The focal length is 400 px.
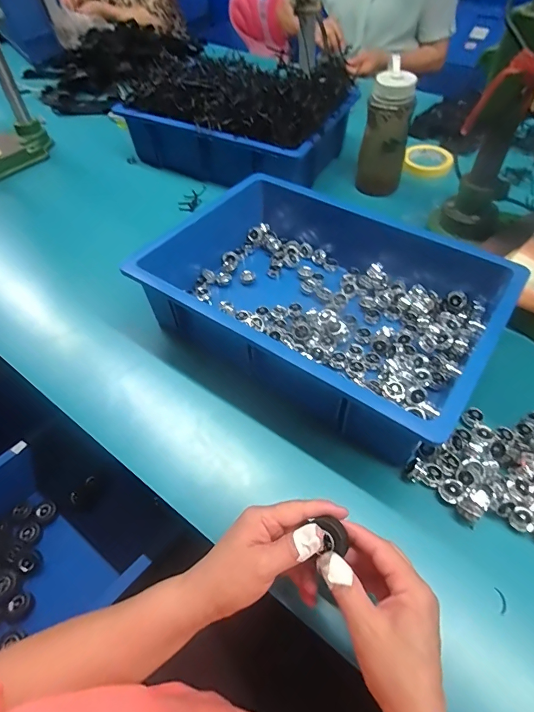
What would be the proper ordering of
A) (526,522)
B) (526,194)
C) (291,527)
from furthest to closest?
(526,194)
(526,522)
(291,527)

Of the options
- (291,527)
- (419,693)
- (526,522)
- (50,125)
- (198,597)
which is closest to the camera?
(419,693)

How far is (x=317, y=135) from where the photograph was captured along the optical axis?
2.572ft

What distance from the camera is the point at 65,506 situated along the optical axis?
27.44 inches

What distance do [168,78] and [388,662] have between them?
3.453 feet

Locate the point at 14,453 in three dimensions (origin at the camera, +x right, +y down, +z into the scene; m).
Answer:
(-0.415, 0.161, 0.664)

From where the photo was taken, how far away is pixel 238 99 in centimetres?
78.3

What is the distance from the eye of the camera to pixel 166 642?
32.0 centimetres

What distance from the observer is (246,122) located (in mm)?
752

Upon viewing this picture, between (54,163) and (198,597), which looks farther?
(54,163)

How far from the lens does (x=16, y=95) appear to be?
952 millimetres

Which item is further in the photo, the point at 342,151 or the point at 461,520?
the point at 342,151

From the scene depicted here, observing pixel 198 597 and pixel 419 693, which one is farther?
pixel 198 597

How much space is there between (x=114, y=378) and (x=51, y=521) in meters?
0.319

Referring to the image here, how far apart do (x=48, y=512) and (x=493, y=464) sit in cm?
69.3

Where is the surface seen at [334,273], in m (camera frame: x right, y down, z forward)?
(0.115, -0.140, 0.683)

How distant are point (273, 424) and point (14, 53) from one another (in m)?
1.891

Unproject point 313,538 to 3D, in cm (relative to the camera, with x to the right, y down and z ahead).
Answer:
(3.8, 15.1, 33.3)

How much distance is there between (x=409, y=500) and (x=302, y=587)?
6.73 inches

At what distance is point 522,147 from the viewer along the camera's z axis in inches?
37.03

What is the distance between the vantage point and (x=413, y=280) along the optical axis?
643 millimetres

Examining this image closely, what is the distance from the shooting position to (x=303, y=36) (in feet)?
3.495

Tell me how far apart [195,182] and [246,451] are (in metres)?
0.663
